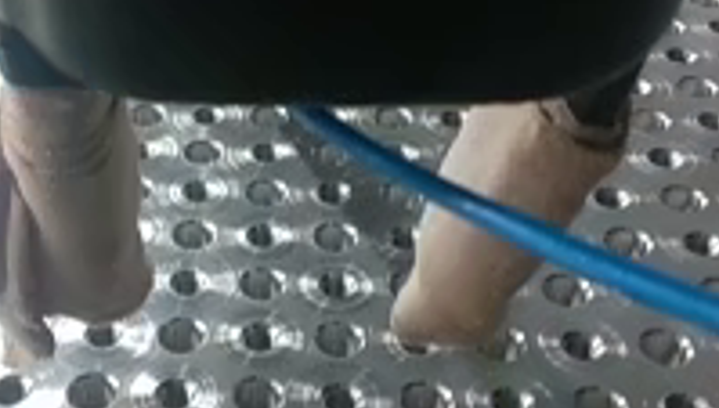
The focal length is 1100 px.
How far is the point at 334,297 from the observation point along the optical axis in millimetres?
205

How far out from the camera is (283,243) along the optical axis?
21.7 cm

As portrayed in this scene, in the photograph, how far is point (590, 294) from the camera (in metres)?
0.210

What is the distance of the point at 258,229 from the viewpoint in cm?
22.0

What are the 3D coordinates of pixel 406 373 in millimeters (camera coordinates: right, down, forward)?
(8, 29, 192)

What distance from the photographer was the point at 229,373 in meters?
0.189

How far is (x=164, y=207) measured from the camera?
0.735ft

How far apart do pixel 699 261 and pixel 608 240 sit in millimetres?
17

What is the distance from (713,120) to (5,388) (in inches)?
6.52

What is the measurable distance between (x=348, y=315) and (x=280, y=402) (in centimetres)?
2.5

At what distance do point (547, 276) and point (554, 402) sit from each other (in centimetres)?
3.2

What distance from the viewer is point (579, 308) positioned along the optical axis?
0.207 meters

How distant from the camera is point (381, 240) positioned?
219 millimetres

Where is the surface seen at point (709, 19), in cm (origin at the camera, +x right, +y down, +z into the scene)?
(8.8, -4.7, 29.4)

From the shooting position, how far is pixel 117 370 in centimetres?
18.8

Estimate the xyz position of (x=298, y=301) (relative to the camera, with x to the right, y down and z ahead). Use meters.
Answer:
(-0.011, 0.018, 0.204)
